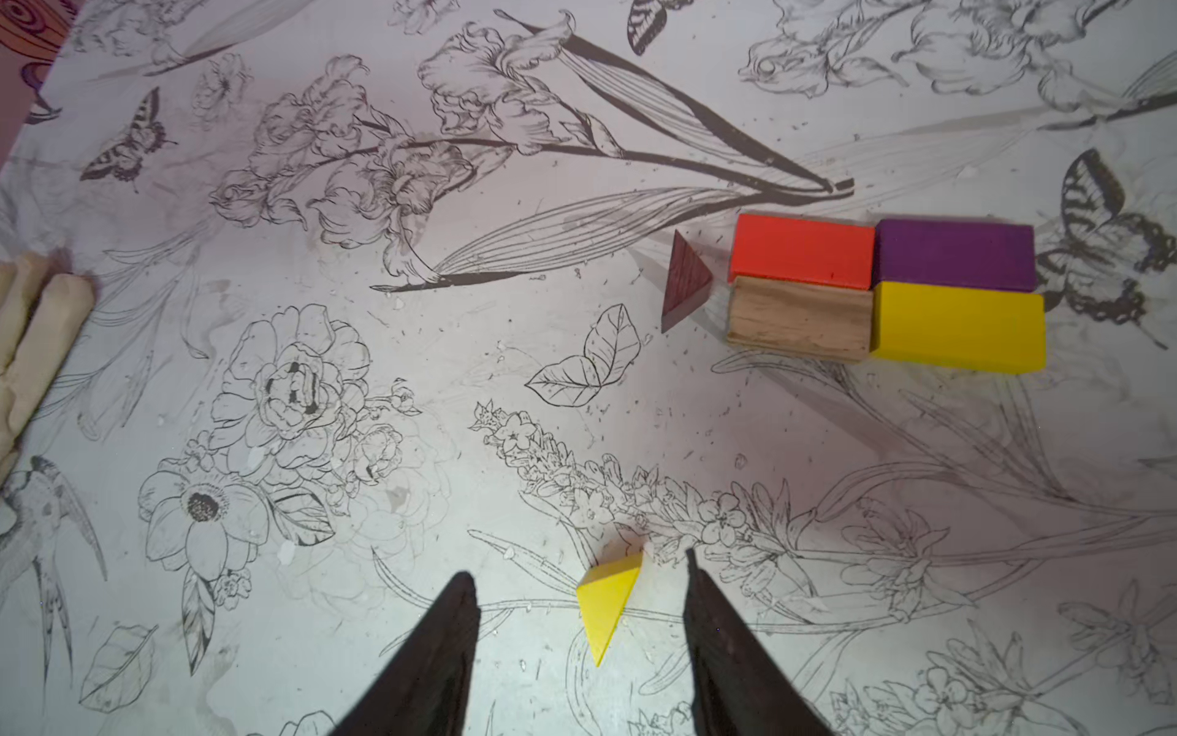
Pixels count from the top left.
Q1. gripper aperture needed for the yellow block at (941, 325) (inches)? Leave out the unit.
A1. 1.3

Q2. Measure the width of the purple block at (925, 251) from the image. In inches, please. Leave out the unit.
A2. 1.1

Q3. Distance from the brown triangle at (688, 277) to the yellow block at (941, 325) (inches)? Leave out the unit.
A3. 4.3

